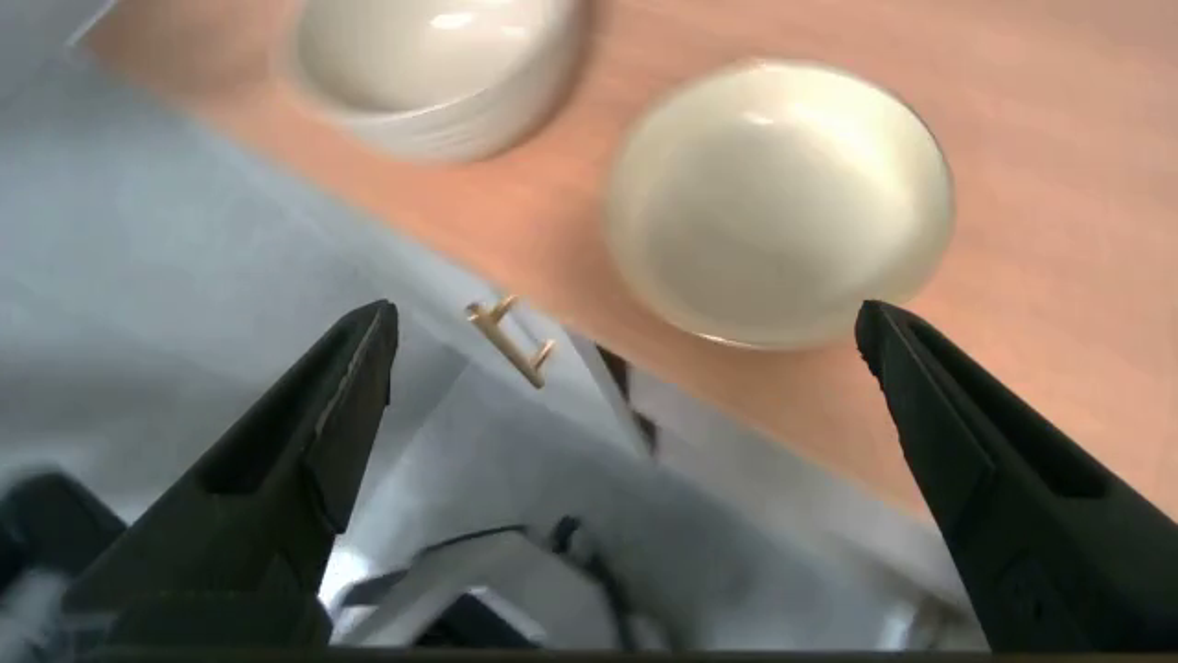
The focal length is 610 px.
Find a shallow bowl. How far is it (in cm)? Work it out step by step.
Position in the image: (783, 194)
Edges: (611, 176), (948, 236)
Size in the image = √((948 - 611)² + (236 - 176)²) = 342 px
Physical size ≈ 14.5 cm
Depth = focal length · physical size / size in the image = 610 · 14.5 / 342 = 25.9 cm
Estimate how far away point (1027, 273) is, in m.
0.250
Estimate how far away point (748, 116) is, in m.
0.291
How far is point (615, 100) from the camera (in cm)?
33.7
